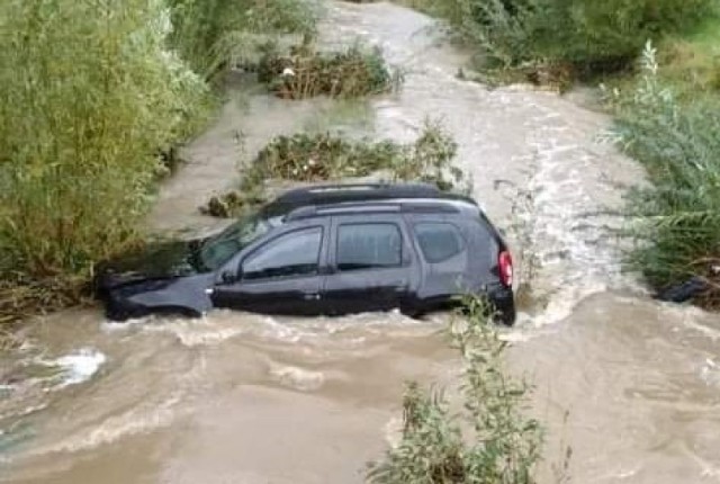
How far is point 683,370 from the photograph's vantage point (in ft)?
35.6

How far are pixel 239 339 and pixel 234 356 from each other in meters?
0.24

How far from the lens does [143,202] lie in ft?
40.7

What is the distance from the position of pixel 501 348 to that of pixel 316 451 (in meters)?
2.12

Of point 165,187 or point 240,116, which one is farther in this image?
point 240,116

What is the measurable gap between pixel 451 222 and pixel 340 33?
16260 millimetres

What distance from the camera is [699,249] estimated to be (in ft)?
41.3

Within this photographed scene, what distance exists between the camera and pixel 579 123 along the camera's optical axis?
19.8m

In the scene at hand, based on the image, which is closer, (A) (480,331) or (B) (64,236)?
(A) (480,331)

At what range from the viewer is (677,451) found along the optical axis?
30.7 ft

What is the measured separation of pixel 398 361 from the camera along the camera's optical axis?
34.9 feet

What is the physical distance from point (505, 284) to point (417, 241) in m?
0.96

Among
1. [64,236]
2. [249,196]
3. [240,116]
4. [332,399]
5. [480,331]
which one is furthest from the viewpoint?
[240,116]

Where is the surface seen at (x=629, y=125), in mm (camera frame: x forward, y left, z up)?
(13250, -3168, 1369)

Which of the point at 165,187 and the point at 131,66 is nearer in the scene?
the point at 131,66

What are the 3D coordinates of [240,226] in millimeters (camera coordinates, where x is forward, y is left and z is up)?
(11500, 1223, 155)

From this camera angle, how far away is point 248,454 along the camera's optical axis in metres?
9.05

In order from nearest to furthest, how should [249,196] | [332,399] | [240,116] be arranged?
[332,399]
[249,196]
[240,116]

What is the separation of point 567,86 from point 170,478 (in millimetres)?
15420

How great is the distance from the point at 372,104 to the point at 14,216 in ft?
34.1

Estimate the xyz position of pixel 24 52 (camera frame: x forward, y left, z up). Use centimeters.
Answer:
(1085, 323, 183)

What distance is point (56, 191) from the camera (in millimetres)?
11633

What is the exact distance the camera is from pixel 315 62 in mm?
22141
